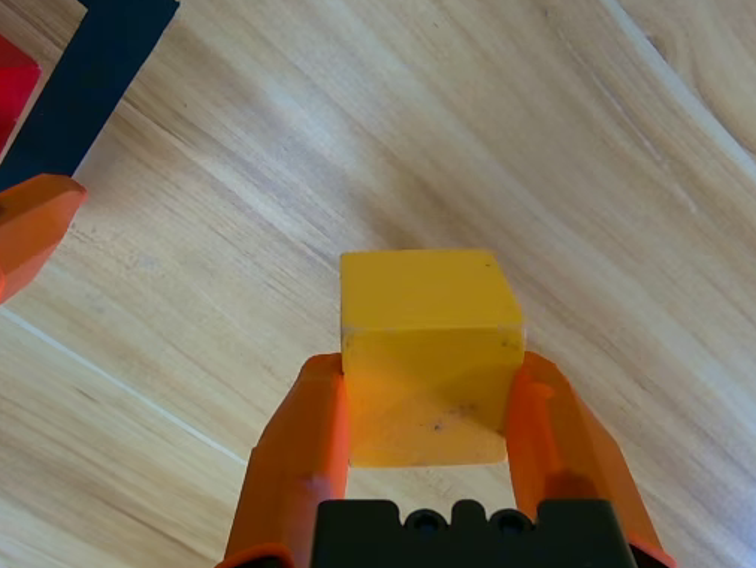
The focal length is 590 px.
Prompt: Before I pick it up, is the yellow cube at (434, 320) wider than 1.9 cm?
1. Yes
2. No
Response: 1

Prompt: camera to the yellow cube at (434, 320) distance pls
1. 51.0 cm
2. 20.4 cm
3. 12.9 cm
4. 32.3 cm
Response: 3

